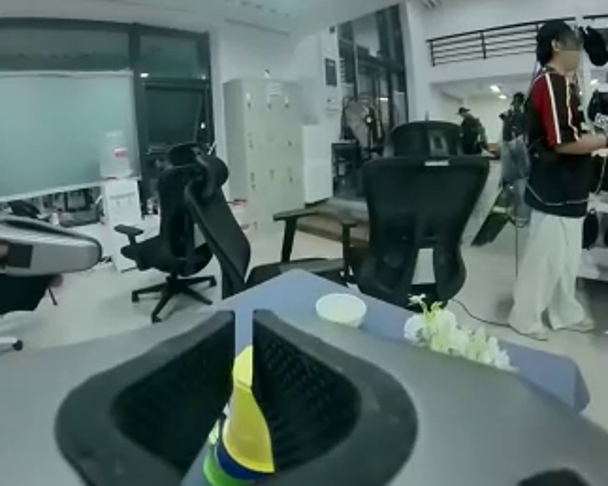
Query: Which lies at the greater depth: the spot at pixel (x=428, y=283) or the spot at pixel (x=172, y=29)? Answer in JSON.
Result: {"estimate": "spot at pixel (x=172, y=29)"}
Query: Which one is less deep in the scene, the spot at pixel (x=183, y=36) or the spot at pixel (x=17, y=104)? Answer in JSON.
Result: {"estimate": "spot at pixel (x=17, y=104)"}
Query: Give an estimate of the distance between the spot at pixel (x=172, y=29) and the spot at pixel (x=428, y=283). Answer in feet. Round it. Answer in JSON.
Result: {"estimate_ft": 12}
Query: Compute the depth of the spot at pixel (x=283, y=189) in camera coordinates. Answer in feet. Round it. Answer in JSON.
Result: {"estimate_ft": 11}
Query: For my depth test, please say which of the spot at pixel (x=432, y=332) and the spot at pixel (x=204, y=274) is the farther object. Answer in JSON.
Result: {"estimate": "spot at pixel (x=204, y=274)"}
Query: How much distance lies between the spot at pixel (x=17, y=104) and the spot at pixel (x=432, y=332), point to point? Answer in feet. Round it. Answer in JSON.
Result: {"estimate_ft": 11}
